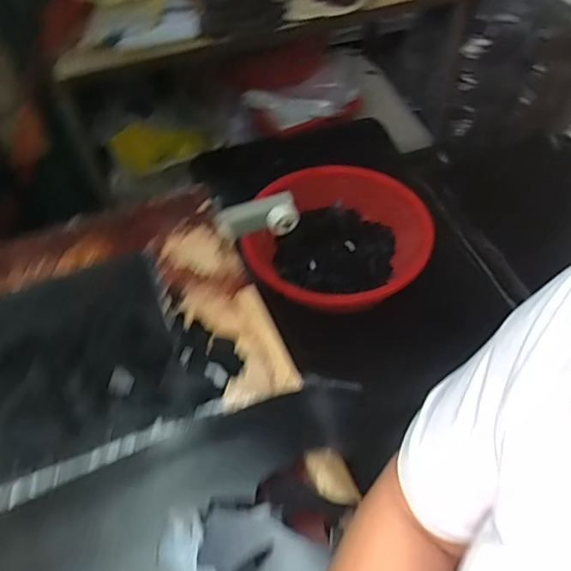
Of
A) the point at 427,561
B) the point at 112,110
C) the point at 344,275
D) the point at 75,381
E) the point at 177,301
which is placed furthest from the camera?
the point at 112,110

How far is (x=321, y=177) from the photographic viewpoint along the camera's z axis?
49.94 inches

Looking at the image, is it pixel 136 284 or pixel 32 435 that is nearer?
pixel 32 435

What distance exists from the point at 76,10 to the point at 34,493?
49.79 inches

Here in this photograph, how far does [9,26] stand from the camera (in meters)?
1.266

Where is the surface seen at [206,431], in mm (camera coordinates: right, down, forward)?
(-79, 146, 557)

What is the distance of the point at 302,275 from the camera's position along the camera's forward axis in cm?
128.9

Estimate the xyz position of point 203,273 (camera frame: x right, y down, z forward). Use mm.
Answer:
(-107, -16, 730)

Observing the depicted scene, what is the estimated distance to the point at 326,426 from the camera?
57.0 centimetres

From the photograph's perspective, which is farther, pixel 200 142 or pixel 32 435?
pixel 200 142

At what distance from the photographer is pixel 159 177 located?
183.2 centimetres

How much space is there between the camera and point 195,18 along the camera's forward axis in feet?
4.559

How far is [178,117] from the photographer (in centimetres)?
171.9

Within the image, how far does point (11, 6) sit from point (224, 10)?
490mm

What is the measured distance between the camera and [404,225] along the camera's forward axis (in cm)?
126.8

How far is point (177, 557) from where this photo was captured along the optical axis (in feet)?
1.602

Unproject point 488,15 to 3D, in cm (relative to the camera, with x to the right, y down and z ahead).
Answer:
(57.8, -77.1, 159.1)

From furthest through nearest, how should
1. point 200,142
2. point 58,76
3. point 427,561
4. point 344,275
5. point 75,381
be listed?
point 200,142, point 58,76, point 344,275, point 75,381, point 427,561

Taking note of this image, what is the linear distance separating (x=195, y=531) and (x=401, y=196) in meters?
0.913

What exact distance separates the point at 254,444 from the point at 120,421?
0.494 feet

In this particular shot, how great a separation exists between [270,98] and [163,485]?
149.7 cm

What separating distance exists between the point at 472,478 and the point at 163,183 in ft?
5.543

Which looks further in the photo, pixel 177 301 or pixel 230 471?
pixel 177 301
